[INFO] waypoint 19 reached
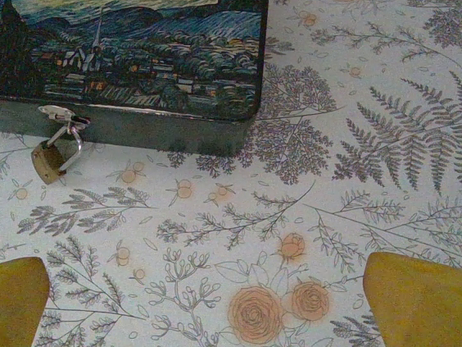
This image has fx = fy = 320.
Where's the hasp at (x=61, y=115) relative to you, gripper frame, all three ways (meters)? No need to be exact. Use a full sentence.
The fingertips will meet the hasp at (x=61, y=115) after a gripper-frame move of 0.09 m left, 0.01 m up and 0.12 m forward.

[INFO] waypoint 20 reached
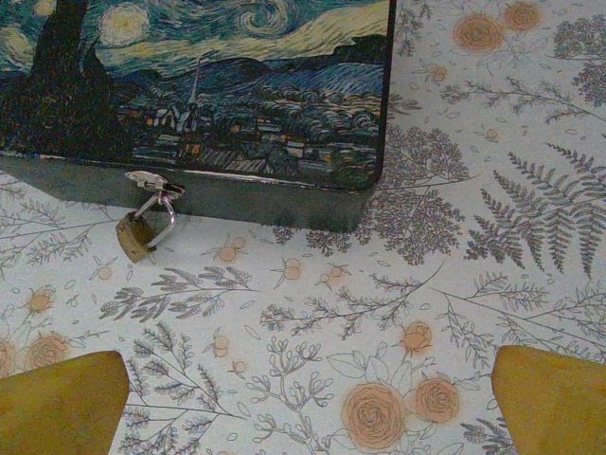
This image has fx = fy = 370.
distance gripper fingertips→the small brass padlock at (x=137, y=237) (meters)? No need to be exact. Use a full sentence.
The straight-line distance between the gripper tips and the small brass padlock at (x=137, y=237) is 0.19 m.

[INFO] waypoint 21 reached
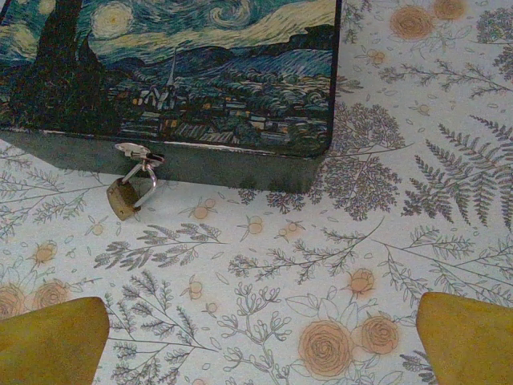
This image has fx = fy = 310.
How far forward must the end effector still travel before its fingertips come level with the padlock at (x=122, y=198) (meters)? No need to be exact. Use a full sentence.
Ignoring sideways offset, the padlock at (x=122, y=198) is ahead of the fingertips along the gripper's axis by 0.15 m.

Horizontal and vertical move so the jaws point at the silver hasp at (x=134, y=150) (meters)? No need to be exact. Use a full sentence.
Aiming the tool tip at the silver hasp at (x=134, y=150) without moving forward requires 0.08 m left and 0.01 m up.

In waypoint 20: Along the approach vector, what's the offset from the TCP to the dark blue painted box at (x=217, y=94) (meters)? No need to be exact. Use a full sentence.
Depth-wise, along the approach, the dark blue painted box at (x=217, y=94) lies in front of the fingers by 0.14 m.

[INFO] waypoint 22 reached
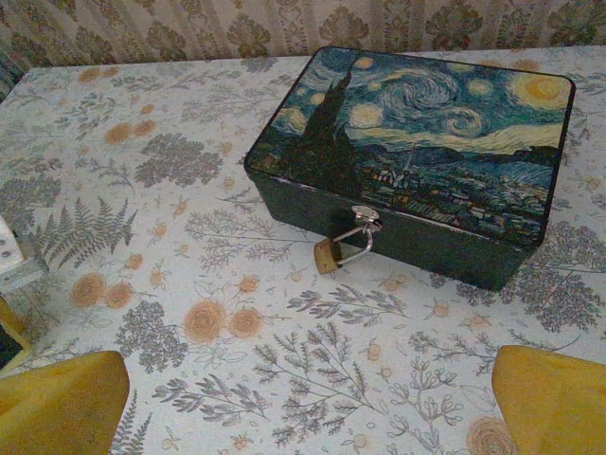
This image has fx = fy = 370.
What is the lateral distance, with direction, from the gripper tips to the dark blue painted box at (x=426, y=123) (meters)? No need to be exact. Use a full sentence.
Lining my fingers up with the dark blue painted box at (x=426, y=123) takes a sideways move of 0.10 m right.

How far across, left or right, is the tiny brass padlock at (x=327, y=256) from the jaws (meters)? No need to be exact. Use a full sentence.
The left/right gap between the gripper fingers and the tiny brass padlock at (x=327, y=256) measures 0.02 m right.

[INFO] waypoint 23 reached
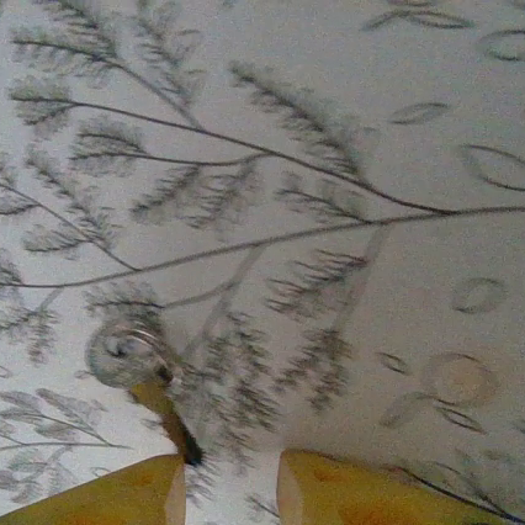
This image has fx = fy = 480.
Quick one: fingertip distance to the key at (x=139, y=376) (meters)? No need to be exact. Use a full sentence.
The gap between the jaw tips and the key at (x=139, y=376) is about 0.03 m.

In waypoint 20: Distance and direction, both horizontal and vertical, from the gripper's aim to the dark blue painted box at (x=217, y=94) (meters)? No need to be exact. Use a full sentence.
To face the dark blue painted box at (x=217, y=94) head-on, the hand should translate 0.05 m left and 0.05 m up.

